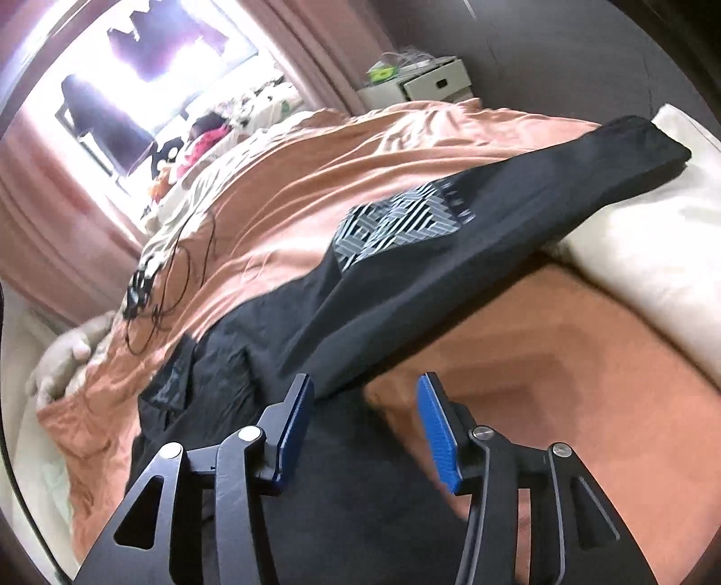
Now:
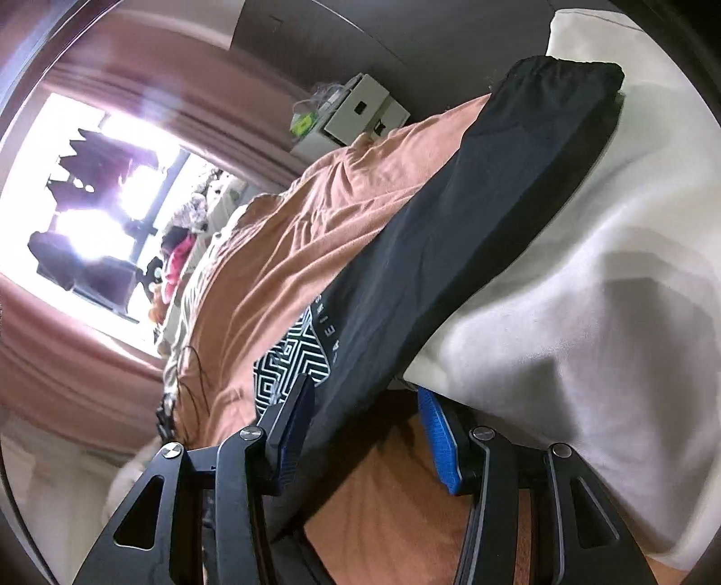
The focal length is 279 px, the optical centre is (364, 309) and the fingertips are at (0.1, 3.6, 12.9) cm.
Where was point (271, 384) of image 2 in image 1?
[370, 230]
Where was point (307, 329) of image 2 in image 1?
[431, 194]
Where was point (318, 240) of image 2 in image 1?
[426, 149]
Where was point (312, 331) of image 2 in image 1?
[438, 198]
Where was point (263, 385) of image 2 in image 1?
[356, 230]
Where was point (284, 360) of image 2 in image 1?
[398, 212]
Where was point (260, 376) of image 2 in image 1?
[355, 222]
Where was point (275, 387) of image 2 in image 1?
[376, 234]
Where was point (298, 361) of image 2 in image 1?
[418, 215]
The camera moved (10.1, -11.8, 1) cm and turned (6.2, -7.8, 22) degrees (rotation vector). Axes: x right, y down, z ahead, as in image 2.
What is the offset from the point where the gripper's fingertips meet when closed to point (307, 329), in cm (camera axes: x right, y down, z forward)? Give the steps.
Same point in image 1: (431, 194)
Lens distortion: too large to triangulate
Depth ~ 23.1 cm
Right of the camera = (x - centre x) * depth / focal length = (307 - 364) * 23.1 / 279 = -4.7 cm
Down from the camera = (y - centre y) * depth / focal length = (329 - 309) * 23.1 / 279 = 1.7 cm
From the fingertips = (right, down, depth) - fingertips = (-4.7, 1.7, 23.1) - (0.1, 3.6, 12.9) = (-4.8, -1.9, 10.2) cm
Between the fingers? no
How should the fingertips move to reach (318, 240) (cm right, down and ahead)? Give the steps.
Same point in image 1: (426, 149)
Lens distortion: large, but it has little effect on this depth
Without the rotation = (426, 149) rotated by (-6.2, 7.8, -22) degrees = (404, 165)
Shift in x = 404 - 318 = 86 px
Pixels from centre = 404 - 364 = 40 px
Depth = (focal length * move right - pixels from centre * move ahead) / shift = (279 * 10.1 - 40 * 1) / 86 = (2817.9 - 40) / 86 = 2777.9 / 86 = 32.3 cm
Right of the camera ~ -5.5 cm
Down from the camera ~ -8.2 cm
From the fingertips = (right, down, depth) - fingertips = (-5.5, -8.2, 32.3) - (0.1, 3.6, 12.9) = (-5.6, -11.8, 19.4) cm
Between the fingers? no
